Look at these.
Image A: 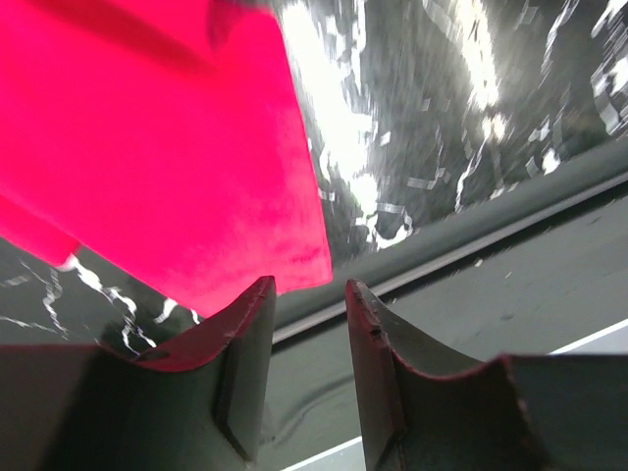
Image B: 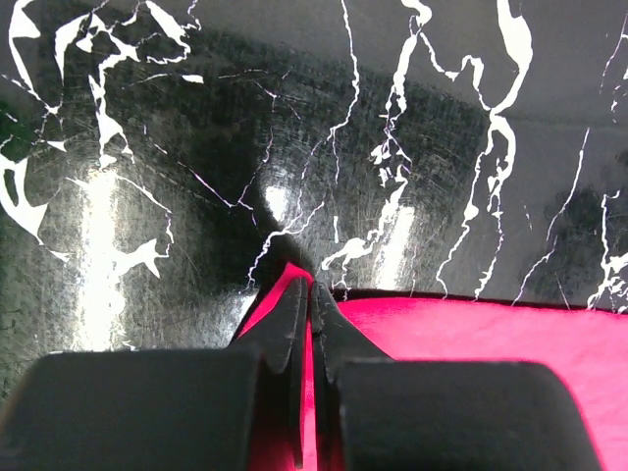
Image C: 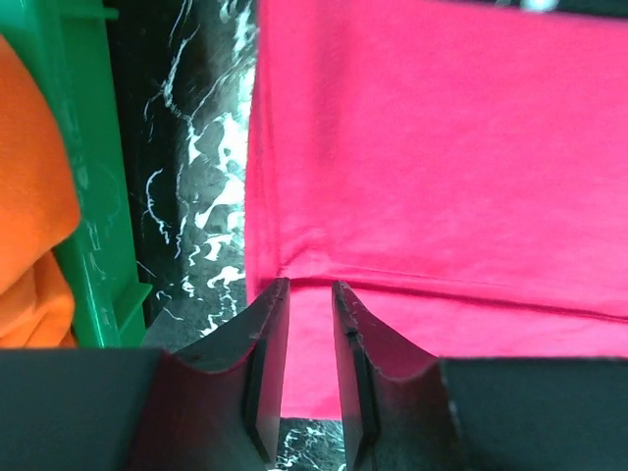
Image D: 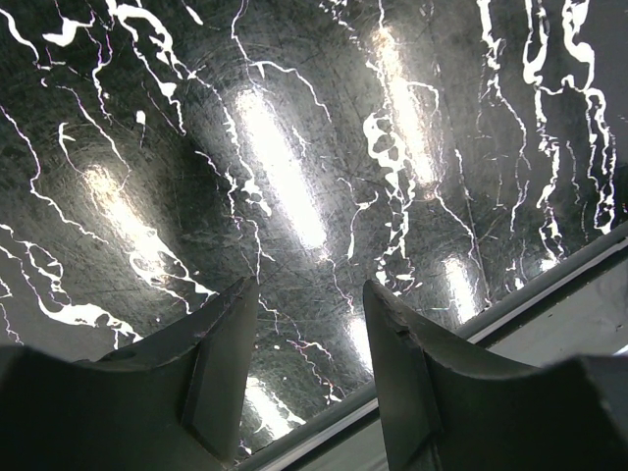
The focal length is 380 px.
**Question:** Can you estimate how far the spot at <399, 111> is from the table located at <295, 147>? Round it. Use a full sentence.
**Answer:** From the table located at <295, 147> to the spot at <399, 111> it is 3 in.

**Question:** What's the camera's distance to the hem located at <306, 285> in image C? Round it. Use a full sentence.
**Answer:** Seen from the camera, the hem located at <306, 285> in image C lies at a depth of 8 in.

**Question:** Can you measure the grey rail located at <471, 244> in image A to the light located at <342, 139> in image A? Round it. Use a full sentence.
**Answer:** The grey rail located at <471, 244> in image A and the light located at <342, 139> in image A are 5 in apart.

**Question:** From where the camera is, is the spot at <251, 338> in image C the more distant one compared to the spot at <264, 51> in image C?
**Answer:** No.

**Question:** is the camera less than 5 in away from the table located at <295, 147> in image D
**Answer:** No.

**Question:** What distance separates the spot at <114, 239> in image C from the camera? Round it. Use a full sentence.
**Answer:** The spot at <114, 239> in image C sits 7 in from the camera.

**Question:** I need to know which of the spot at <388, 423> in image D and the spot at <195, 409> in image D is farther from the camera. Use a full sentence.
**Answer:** Between the spot at <388, 423> in image D and the spot at <195, 409> in image D, the one lying at greater depth is the spot at <388, 423> in image D.

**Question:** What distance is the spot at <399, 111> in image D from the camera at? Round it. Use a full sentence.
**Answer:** In camera coordinates, the spot at <399, 111> in image D has a depth of 10 in.

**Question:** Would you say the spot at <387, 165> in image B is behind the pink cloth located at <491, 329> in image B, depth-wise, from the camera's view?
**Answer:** No.

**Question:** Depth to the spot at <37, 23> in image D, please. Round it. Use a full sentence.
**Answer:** From the look of it, the spot at <37, 23> in image D is 7 in from the camera.

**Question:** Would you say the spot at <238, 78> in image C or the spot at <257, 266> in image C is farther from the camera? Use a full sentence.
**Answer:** Depth comparison of the spot at <238, 78> in image C and the spot at <257, 266> in image C: the farther is the spot at <257, 266> in image C.

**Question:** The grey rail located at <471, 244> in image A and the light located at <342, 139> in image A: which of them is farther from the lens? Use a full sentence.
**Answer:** Of the grey rail located at <471, 244> in image A and the light located at <342, 139> in image A, the one farther from the camera is the grey rail.

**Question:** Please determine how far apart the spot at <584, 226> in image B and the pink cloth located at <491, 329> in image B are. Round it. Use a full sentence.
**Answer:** The Euclidean distance from the spot at <584, 226> in image B to the pink cloth located at <491, 329> in image B measures 3 in.

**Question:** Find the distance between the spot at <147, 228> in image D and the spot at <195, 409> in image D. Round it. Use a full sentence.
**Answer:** Measured point to point, the spot at <147, 228> in image D and the spot at <195, 409> in image D are 7 in apart.

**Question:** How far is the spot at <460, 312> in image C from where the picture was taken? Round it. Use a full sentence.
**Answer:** The distance between the lens and the spot at <460, 312> in image C is 8 in.

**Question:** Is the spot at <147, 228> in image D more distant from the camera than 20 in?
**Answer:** No.

